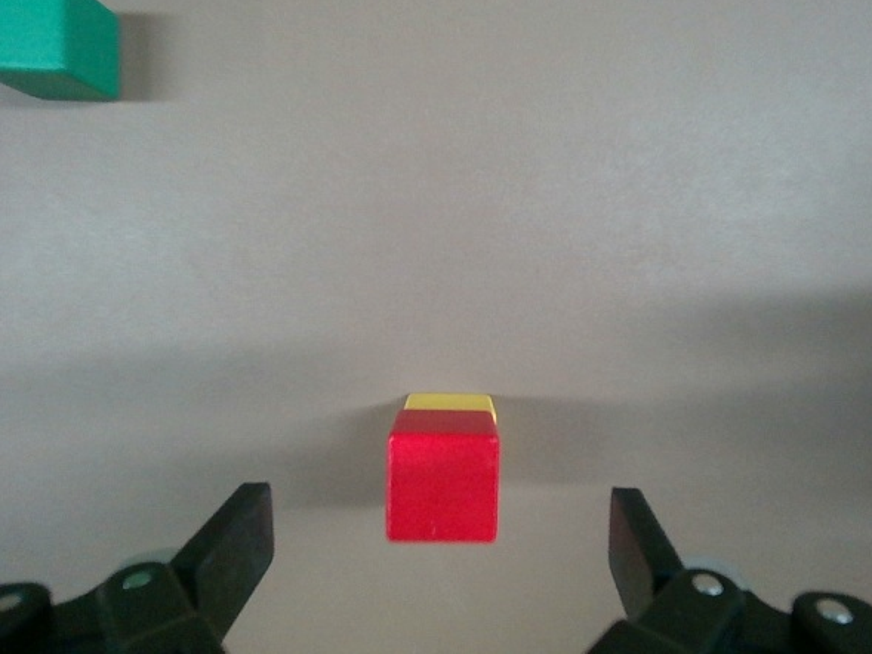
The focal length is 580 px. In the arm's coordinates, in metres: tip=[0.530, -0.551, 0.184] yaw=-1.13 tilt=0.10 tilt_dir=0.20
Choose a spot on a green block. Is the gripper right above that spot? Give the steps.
Green block: pixel (56, 31)
Spot straight below the gripper: (451, 446)
Error right in the image ≈ -0.197 m
Error up in the image ≈ 0.208 m
Image right, in the arm's axes = (cos(yaw), sin(yaw)) = (cos(-1.13), sin(-1.13)) = (0.427, -0.904)
Image up, in the arm's axes = (-sin(yaw), cos(yaw)) = (0.904, 0.427)
Move = error right × image right + error up × image up = -0.197 × (0.427, -0.904) + 0.208 × (0.904, 0.427) = (0.104, 0.267) m
Goal = tip + move = (0.530, -0.551) + (0.104, 0.267) = (0.634, -0.284) m
Distance to move = √(0.104² + 0.267²) = 0.287 m
Lined up (within 0.02 m)? 0.287 ≥ 0.02, so no
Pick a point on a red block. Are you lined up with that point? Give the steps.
Red block: pixel (441, 490)
Spot straight below the gripper: (451, 446)
Error right in the image ≈ -0.004 m
Error up in the image ≈ -0.020 m
Image right, in the arm's axes = (cos(yaw), sin(yaw)) = (cos(-1.13), sin(-1.13)) = (0.427, -0.904)
Image up, in the arm's axes = (-sin(yaw), cos(yaw)) = (0.904, 0.427)
Move = error right × image right + error up × image up = -0.004 × (0.427, -0.904) + (-0.020) × (0.904, 0.427) = (-0.020, -0.005) m
Goal = tip + move = (0.530, -0.551) + (-0.020, -0.005) = (0.510, -0.556) m
Distance to move = √((-0.020)² + (-0.005)²) = 0.021 m
Lined up (within 0.02 m)? 0.021 ≥ 0.02, so no
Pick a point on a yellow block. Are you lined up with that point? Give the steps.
Yellow block: pixel (419, 401)
Spot straight below the gripper: (451, 446)
Error right in the image ≈ -0.019 m
Error up in the image ≈ 0.008 m
Image right, in the arm's axes = (cos(yaw), sin(yaw)) = (cos(-1.13), sin(-1.13)) = (0.427, -0.904)
Image up, in the arm's axes = (-sin(yaw), cos(yaw)) = (0.904, 0.427)
Move = error right × image right + error up × image up = -0.019 × (0.427, -0.904) + 0.008 × (0.904, 0.427) = (-0.001, 0.021) m
Goal = tip + move = (0.530, -0.551) + (-0.001, 0.021) = (0.529, -0.530) m
Distance to move = √((-0.001)² + 0.021²) = 0.021 m
Lined up (within 0.02 m)? 0.021 ≥ 0.02, so no
